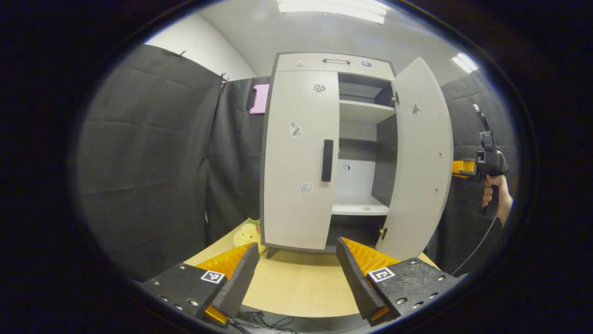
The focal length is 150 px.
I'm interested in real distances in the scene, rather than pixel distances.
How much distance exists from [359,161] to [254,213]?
940 mm

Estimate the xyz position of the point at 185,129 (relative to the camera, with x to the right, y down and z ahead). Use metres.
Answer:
(-0.911, -0.371, 0.923)

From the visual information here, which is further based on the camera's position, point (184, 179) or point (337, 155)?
point (184, 179)

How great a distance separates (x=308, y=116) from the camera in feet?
1.744

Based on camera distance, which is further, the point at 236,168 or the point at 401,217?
the point at 236,168

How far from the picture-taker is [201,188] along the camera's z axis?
3.553 ft

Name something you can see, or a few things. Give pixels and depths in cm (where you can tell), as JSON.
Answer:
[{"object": "yellow plush toy", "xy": [247, 232], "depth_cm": 66.5}, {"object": "table", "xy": [296, 288]}, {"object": "shoe cabinet", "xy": [333, 62], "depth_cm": 49.4}, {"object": "black handle", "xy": [327, 160], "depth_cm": 49.2}]

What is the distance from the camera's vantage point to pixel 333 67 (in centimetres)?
49.6

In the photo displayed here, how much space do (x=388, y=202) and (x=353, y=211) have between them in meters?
0.196

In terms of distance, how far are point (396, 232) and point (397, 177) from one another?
0.811 ft

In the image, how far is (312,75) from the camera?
0.516 metres

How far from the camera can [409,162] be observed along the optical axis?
0.405 m

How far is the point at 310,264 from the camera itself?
596mm

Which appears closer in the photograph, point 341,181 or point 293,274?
point 293,274

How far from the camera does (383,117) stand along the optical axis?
59.6 centimetres

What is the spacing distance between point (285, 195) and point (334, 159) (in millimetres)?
241

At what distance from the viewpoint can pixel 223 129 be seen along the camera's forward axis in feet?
3.826

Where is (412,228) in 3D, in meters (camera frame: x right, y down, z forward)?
(0.371, 0.217, 0.327)
